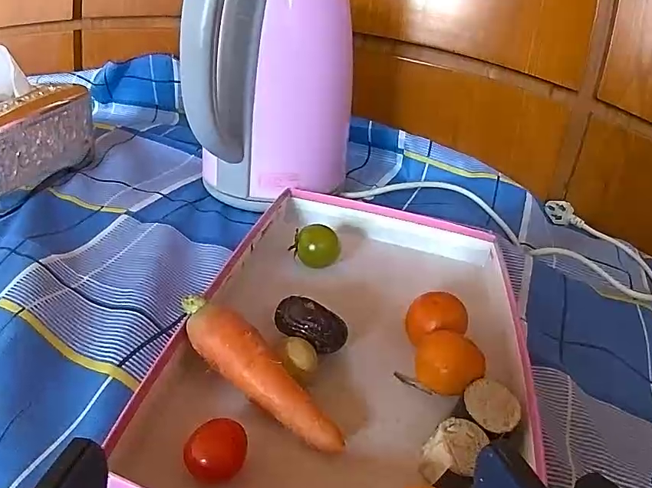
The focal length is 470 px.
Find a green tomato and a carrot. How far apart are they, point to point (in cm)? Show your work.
Green tomato: at (317, 244), depth ≈ 32.8 cm
Carrot: at (262, 375), depth ≈ 21.8 cm
Gap across the image ≈ 8.2 cm
Depth gap = 32.8 - 21.8 = 11.0 cm
Distance = √(gap across the image² + depth gap²) = √(8.2² + 11.0²) = 13.7 cm
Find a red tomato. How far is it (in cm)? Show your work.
Position in the image: (215, 450)
Edges: (182, 451), (247, 451)
Size in pixels = 247 - 182 = 65 px
True size ≈ 2.7 cm
Depth = focal length · true size / size in pixels = 470 · 2.7 / 65 = 19.5 cm
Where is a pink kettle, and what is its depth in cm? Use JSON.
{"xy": [266, 73], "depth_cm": 33.8}
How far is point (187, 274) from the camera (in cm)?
32.5
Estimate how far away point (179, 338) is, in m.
0.230
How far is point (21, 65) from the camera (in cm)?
69.6
